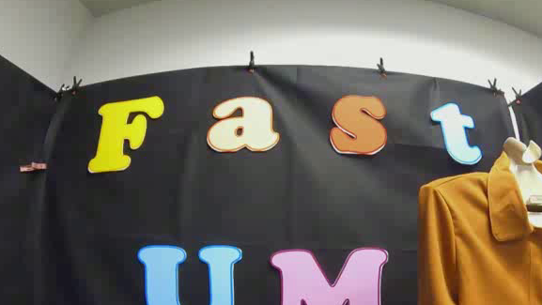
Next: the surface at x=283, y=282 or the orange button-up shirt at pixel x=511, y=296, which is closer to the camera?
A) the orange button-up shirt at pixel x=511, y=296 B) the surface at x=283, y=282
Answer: A) the orange button-up shirt at pixel x=511, y=296
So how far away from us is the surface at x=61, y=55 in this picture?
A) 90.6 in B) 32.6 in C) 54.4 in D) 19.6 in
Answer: C) 54.4 in
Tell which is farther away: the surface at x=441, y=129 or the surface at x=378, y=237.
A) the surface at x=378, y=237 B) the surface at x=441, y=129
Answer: B) the surface at x=441, y=129
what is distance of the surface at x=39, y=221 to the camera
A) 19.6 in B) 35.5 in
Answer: B) 35.5 in
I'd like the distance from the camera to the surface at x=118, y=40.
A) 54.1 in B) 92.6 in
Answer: A) 54.1 in
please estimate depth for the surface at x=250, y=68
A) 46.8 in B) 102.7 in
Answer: A) 46.8 in
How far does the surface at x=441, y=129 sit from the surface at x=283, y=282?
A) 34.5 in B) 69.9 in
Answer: A) 34.5 in
